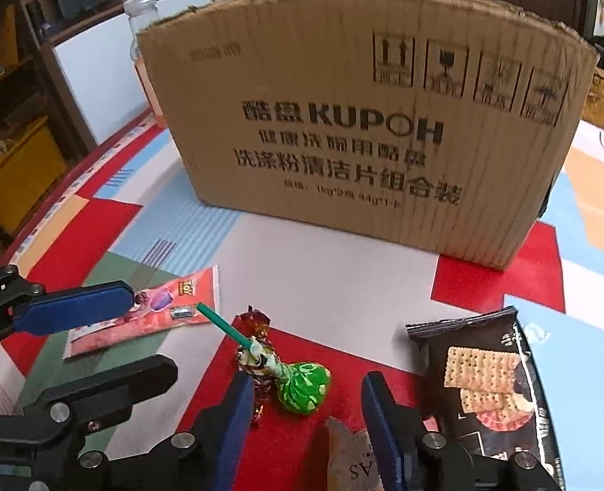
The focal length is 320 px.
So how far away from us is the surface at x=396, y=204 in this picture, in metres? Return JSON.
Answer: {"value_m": 0.174}
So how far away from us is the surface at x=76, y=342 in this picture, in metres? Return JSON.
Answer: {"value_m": 0.172}
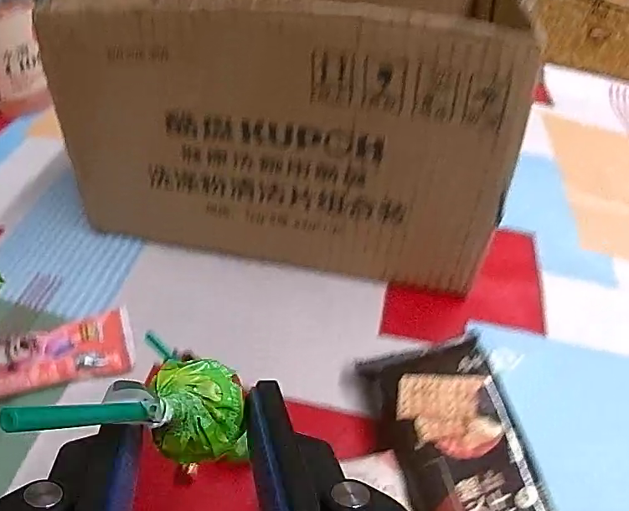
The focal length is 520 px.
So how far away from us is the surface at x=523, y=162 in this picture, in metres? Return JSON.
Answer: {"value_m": 0.385}
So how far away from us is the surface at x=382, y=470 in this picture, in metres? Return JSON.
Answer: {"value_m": 0.188}
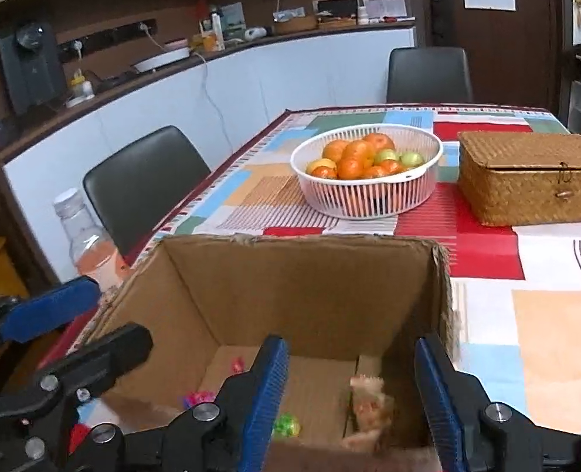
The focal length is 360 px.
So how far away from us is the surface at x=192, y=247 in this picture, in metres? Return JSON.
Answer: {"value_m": 0.296}
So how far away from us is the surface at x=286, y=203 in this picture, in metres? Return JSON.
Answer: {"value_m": 0.635}
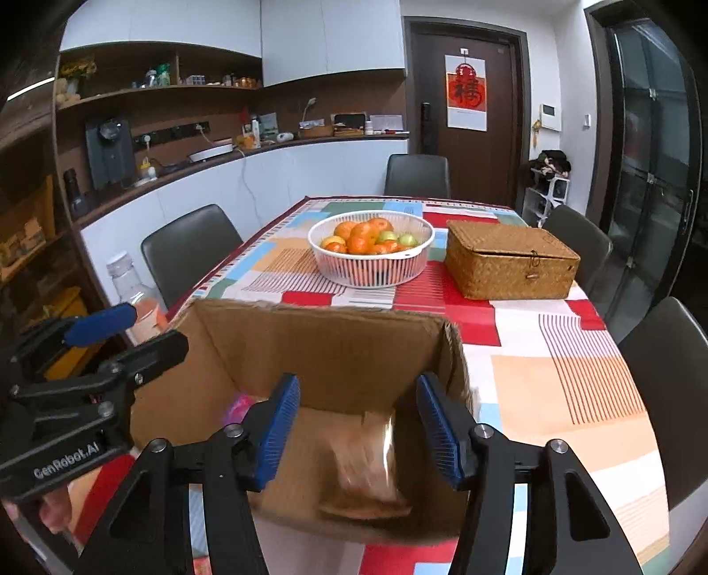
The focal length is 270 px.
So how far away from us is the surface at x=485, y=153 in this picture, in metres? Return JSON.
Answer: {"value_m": 1.839}
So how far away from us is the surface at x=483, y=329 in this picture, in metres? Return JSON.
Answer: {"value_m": 0.387}
